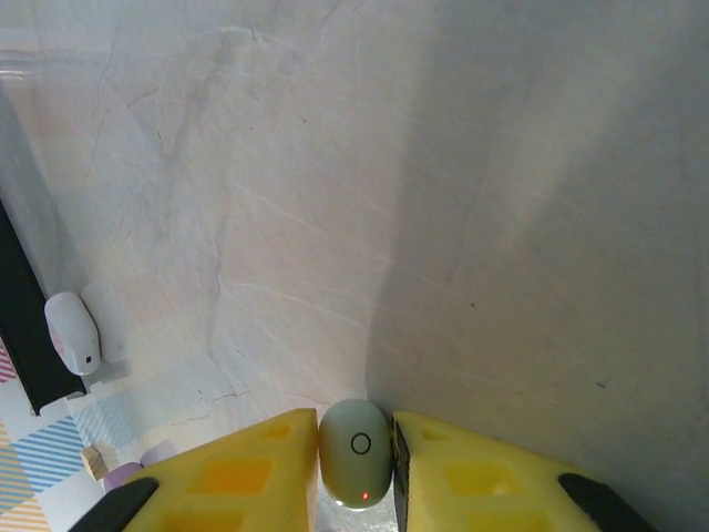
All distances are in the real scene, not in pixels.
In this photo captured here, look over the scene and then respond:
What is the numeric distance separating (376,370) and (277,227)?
0.039 meters

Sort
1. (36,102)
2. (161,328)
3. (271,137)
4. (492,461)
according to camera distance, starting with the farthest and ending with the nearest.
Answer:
(36,102), (161,328), (271,137), (492,461)

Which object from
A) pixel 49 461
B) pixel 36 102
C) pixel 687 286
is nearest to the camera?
pixel 687 286

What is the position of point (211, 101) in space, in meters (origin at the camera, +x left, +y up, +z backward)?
(0.033, 0.040, -0.104)

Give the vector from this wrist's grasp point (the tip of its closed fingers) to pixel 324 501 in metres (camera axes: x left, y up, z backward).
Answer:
(0.009, -0.035, -0.037)

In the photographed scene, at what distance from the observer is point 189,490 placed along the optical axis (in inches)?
2.44

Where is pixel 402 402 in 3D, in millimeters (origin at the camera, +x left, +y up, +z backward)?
(-11, -28, -89)

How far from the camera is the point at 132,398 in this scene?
28.1 cm

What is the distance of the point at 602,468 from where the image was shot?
62 mm

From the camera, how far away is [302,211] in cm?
9.2

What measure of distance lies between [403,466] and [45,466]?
0.794m

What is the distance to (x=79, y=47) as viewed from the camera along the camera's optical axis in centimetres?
15.3

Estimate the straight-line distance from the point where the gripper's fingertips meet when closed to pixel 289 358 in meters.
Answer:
0.031

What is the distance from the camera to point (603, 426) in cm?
6.0

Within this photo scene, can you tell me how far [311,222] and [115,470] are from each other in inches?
13.20

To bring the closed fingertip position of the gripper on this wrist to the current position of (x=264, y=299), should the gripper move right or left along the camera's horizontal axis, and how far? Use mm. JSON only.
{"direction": "left", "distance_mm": 24}

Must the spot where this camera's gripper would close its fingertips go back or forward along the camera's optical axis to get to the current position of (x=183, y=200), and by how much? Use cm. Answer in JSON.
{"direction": "forward", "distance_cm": 3.9}

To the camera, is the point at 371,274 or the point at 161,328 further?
the point at 161,328

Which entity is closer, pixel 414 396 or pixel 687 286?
pixel 687 286

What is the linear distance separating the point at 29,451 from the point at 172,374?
641 millimetres

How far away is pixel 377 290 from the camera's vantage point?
84 millimetres

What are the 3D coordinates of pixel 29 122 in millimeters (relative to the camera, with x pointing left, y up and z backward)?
(179, 81, -241)

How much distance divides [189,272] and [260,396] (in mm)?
47

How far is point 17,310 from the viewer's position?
0.413 meters

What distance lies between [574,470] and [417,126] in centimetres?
5.7

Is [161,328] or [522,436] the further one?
[161,328]

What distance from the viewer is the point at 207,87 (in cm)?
10.2
